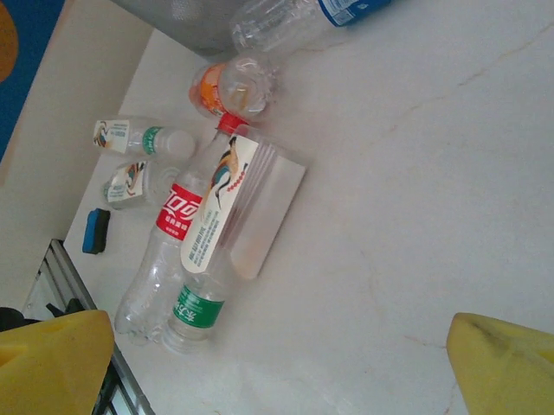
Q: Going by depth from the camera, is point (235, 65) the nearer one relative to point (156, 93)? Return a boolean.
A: True
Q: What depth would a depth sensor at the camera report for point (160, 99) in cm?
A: 53.1
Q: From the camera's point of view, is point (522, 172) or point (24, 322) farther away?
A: point (24, 322)
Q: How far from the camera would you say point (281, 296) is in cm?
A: 28.7
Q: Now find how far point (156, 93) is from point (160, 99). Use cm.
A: 2.7
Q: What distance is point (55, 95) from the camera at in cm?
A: 61.4
